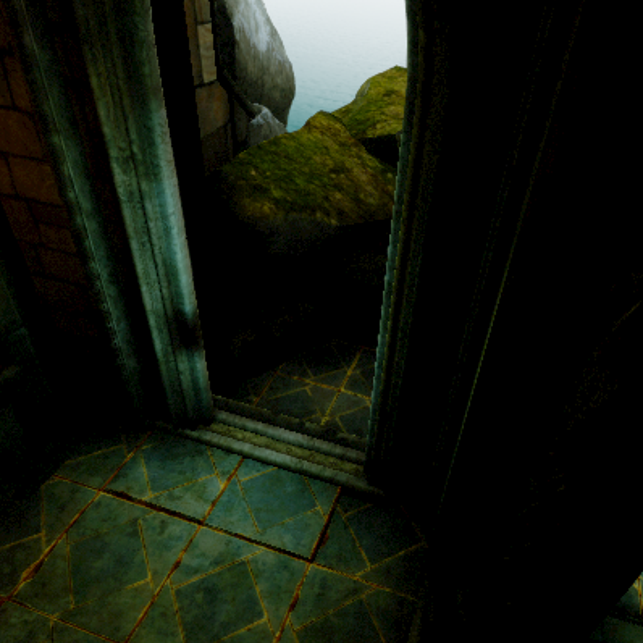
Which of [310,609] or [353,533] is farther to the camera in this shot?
[353,533]

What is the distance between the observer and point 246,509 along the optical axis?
4.99m

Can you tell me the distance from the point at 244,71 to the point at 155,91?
695 centimetres

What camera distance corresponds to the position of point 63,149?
4038 mm

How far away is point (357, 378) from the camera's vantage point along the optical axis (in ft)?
23.9

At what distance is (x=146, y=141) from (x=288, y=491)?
11.0 feet

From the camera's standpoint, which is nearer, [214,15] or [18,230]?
[18,230]

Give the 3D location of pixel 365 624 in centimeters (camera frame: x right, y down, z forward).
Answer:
(38, 252, 414)

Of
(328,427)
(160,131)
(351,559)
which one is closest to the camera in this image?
(160,131)

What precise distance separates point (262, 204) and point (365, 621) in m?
5.28

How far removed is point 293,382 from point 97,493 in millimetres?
2829

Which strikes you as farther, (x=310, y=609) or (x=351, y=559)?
(x=351, y=559)

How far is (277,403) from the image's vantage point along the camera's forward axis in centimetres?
690

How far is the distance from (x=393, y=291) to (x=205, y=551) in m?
2.92

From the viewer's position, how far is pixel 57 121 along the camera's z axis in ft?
12.9

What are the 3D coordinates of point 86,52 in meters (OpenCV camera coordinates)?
(-1.47, -1.71, 3.58)

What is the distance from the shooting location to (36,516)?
5.00 metres

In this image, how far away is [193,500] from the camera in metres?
5.08

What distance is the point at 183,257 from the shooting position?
460 centimetres

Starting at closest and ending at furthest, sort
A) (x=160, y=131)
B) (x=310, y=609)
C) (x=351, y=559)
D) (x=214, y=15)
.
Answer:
(x=160, y=131) → (x=310, y=609) → (x=351, y=559) → (x=214, y=15)

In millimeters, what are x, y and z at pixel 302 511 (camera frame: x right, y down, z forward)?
(-155, 1851, 4968)

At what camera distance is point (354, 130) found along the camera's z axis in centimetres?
948

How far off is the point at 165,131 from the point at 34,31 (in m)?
0.92
